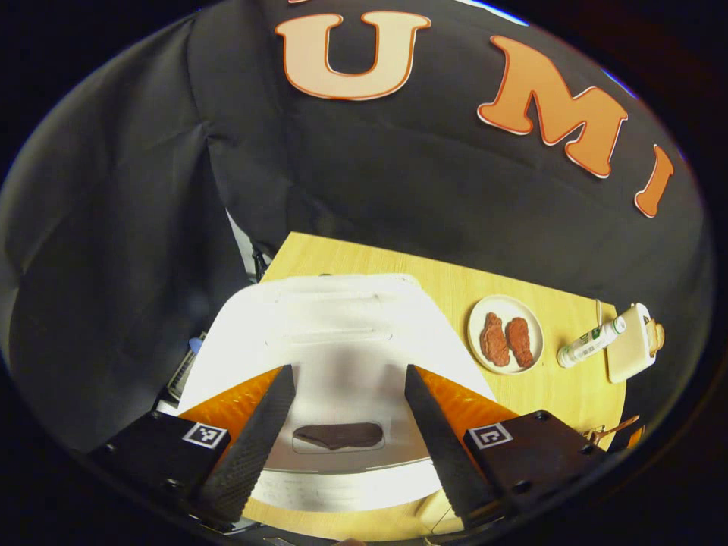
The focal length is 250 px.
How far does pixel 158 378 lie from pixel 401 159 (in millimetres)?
1129

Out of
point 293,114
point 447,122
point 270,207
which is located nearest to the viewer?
point 447,122

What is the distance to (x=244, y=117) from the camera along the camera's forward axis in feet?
1.544

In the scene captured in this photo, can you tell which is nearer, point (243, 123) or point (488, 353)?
point (488, 353)

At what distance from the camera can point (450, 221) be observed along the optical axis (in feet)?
1.909

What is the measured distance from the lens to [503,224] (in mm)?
530

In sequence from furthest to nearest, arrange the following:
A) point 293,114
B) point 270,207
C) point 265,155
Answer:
point 270,207 > point 265,155 > point 293,114

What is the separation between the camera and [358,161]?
525 millimetres

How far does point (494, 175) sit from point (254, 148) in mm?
632

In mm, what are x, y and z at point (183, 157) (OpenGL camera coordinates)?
(-496, 375, -463)

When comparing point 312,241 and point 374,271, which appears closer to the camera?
point 374,271

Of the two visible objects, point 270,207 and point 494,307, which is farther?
point 270,207

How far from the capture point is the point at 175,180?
474 mm

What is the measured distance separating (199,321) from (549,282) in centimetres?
130.0

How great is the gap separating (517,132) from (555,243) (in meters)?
0.359

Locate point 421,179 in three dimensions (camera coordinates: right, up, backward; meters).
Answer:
(0.135, 0.246, -0.515)

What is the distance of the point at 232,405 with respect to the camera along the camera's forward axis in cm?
9.0

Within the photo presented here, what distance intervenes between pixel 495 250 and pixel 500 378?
38.6cm

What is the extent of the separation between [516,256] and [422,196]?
334mm

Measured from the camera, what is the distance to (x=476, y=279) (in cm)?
56.2

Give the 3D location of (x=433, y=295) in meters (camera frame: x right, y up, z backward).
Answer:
(0.154, -0.056, -0.520)

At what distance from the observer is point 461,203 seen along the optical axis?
1.738 feet

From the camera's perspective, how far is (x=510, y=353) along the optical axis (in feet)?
1.374
